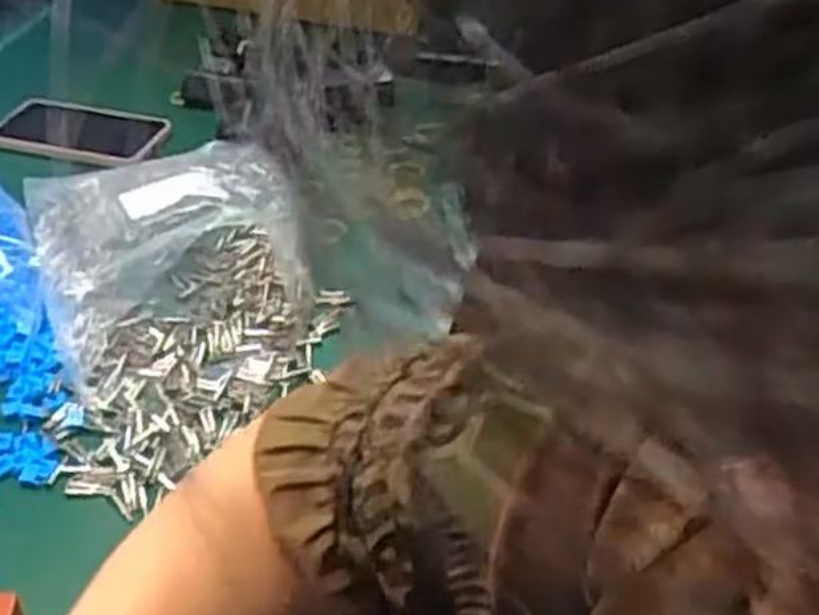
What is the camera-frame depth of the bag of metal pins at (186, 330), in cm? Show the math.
Opposite edges: (141, 161), (139, 518)
Physical span across the view ≈ 25.8 cm
Span in the image = √((141 - 139)² + (518 - 161)²) = 357 px
Focal length ≈ 1030 px
Depth = focal length × physical span / span in the image = 1030 × 25.8 / 357 = 74.4 cm
